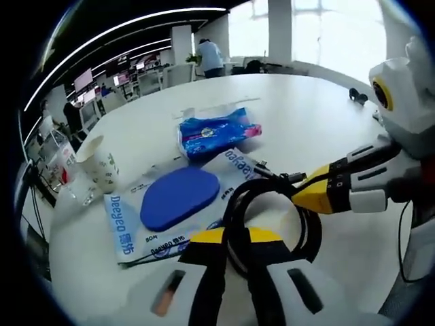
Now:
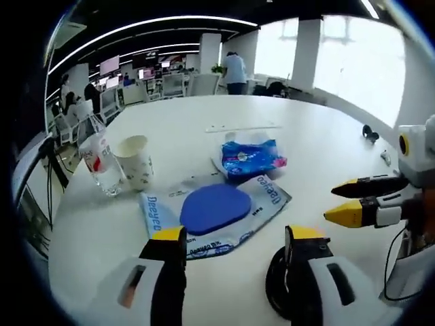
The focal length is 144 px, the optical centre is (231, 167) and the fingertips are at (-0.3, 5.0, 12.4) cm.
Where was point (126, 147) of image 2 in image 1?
[88, 151]
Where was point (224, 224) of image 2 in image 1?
[187, 214]
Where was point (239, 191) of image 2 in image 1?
[204, 172]
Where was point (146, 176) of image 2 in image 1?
[109, 176]
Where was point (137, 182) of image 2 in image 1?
[103, 184]
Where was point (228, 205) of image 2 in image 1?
[190, 190]
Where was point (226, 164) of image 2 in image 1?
[188, 144]
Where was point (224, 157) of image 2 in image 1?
[184, 137]
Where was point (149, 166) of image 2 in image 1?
[111, 165]
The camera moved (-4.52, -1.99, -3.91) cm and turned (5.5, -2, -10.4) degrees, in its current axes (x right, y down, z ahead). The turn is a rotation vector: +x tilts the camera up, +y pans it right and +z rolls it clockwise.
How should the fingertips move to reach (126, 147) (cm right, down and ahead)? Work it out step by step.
Same point in image 1: (88, 151)
Lens distortion: too large to triangulate
Estimated depth ≈ 20.6 cm
Right of the camera ≈ -18.8 cm
Down from the camera ≈ -3.6 cm
From the fingertips = (right, down, depth) − fingertips = (-18.8, -3.6, 20.6) − (-0.3, 5.0, 12.4) = (-18.5, -8.6, 8.2) cm
Would closing now pinch that exact spot? no
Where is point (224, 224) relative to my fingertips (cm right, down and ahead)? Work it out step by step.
Same point in image 1: (187, 214)
Lens distortion: too large to triangulate
Estimated depth ≈ 18.6 cm
Right of the camera ≈ -0.9 cm
Down from the camera ≈ 7.8 cm
From the fingertips = (right, down, depth) − fingertips = (-0.9, 7.8, 18.6) − (-0.3, 5.0, 12.4) = (-0.6, 2.8, 6.2) cm
Would closing now pinch that exact spot? no
